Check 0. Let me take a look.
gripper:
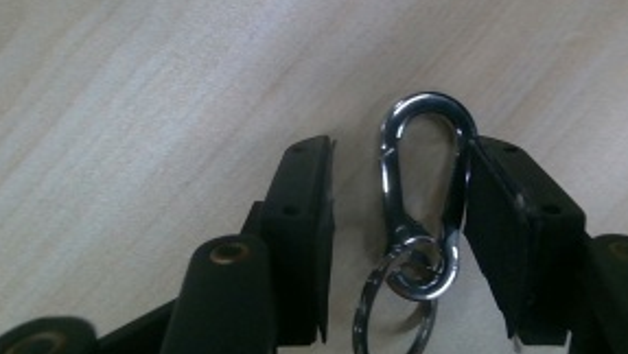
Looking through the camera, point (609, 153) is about 4.5 inches away.
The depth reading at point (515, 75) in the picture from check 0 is 4.3 inches.
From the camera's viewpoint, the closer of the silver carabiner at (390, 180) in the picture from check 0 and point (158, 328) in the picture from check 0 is point (158, 328) in the picture from check 0.
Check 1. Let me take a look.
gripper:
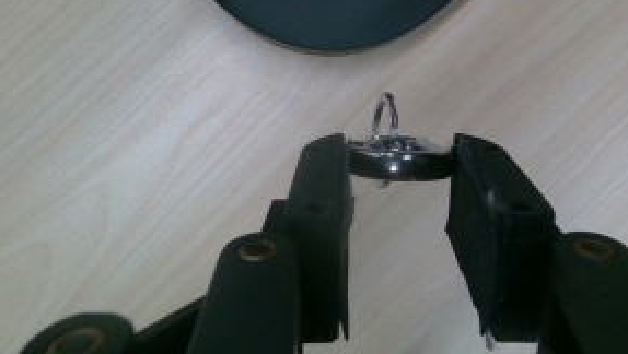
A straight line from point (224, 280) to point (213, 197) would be 7.5 inches long.
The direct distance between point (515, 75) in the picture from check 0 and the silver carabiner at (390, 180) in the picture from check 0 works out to 1.6 inches.
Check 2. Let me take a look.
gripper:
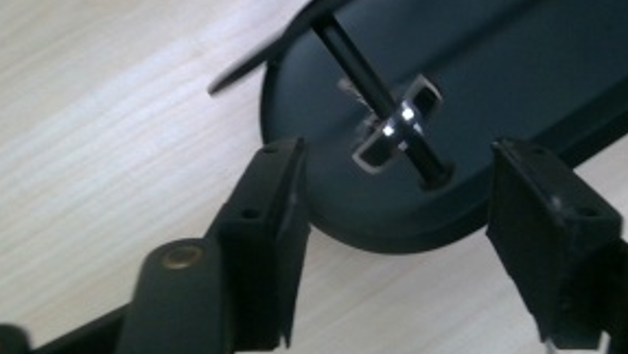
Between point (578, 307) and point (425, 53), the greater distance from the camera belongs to point (425, 53).
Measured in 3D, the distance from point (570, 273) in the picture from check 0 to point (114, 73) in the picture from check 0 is 3.9 inches.
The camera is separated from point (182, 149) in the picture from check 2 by 10.8 inches.
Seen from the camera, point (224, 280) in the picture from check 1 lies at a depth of 2.6 inches.
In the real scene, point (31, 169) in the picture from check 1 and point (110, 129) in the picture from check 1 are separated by 1.7 inches, point to point.
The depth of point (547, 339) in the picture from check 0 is 3.0 inches.
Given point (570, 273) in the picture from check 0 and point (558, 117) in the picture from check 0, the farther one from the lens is point (558, 117) in the picture from check 0.
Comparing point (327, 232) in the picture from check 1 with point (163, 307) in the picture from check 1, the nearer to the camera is point (327, 232) in the picture from check 1.
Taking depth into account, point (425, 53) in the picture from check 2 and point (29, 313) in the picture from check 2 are 10.7 inches apart.
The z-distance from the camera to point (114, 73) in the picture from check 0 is 4.3 inches.
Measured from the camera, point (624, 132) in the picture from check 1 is 9.9 inches away.
